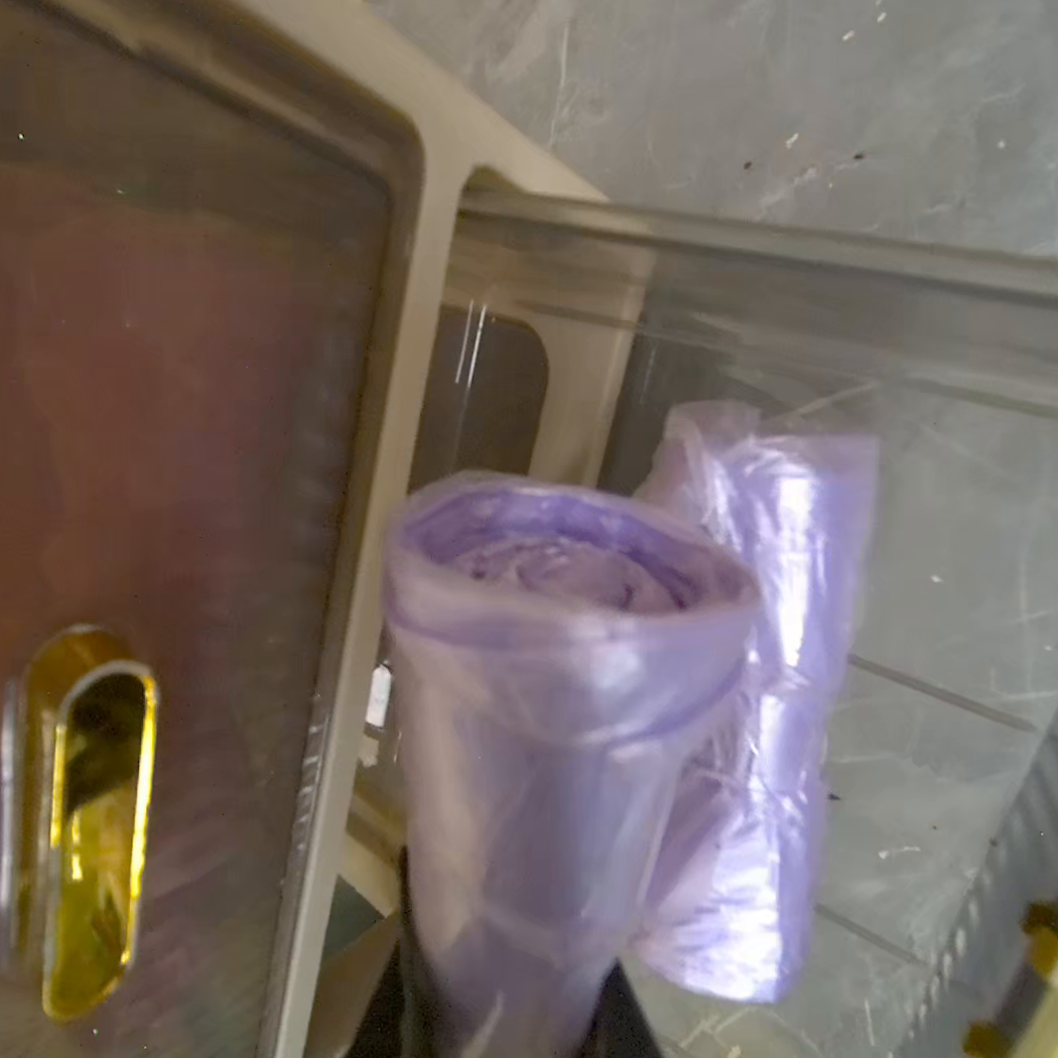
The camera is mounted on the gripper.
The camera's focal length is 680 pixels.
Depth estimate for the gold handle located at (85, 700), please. 94 millimeters from the camera.
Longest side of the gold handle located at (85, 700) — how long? Looks like 59 millimeters.
